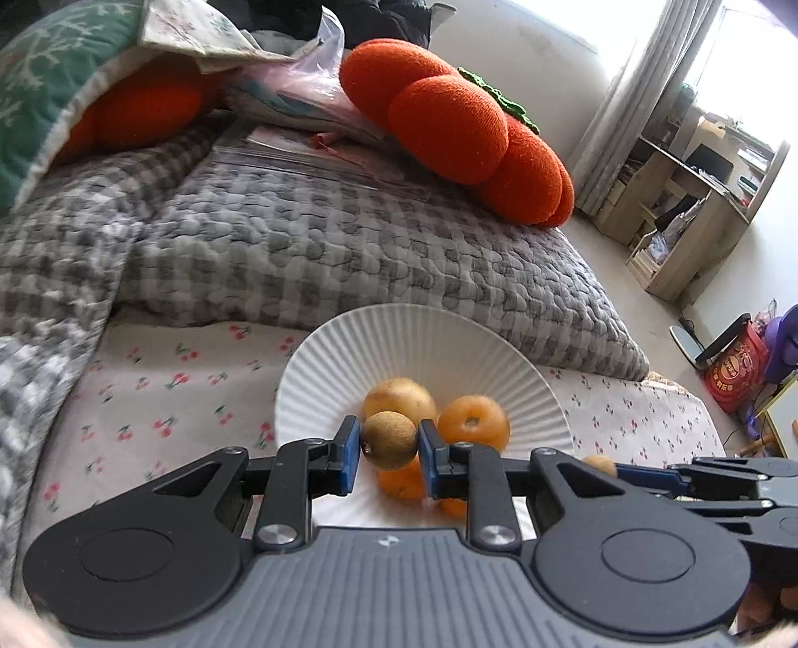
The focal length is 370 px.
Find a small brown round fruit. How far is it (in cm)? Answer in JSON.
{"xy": [389, 439], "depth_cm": 13.5}
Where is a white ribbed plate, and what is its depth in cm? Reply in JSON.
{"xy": [424, 339], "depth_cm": 29.2}
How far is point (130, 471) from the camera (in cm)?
18.4
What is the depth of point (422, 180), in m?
0.420
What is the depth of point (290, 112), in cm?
39.3
